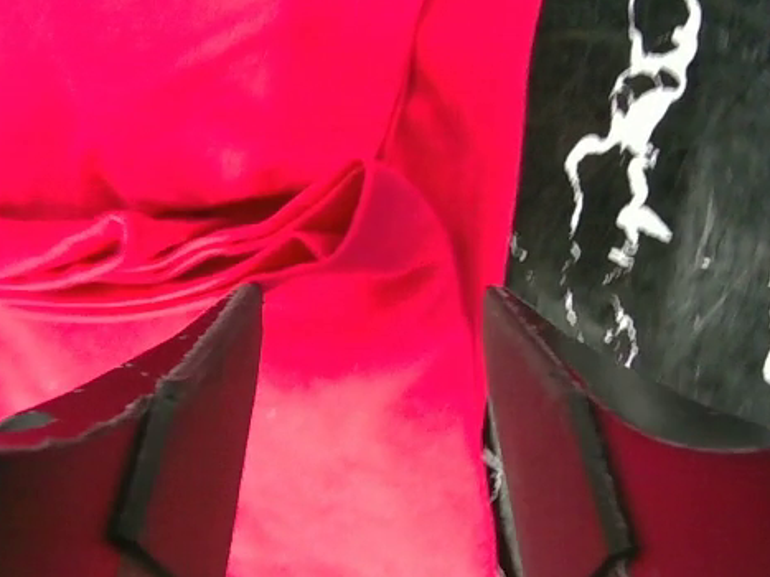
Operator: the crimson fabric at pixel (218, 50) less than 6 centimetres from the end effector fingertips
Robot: No
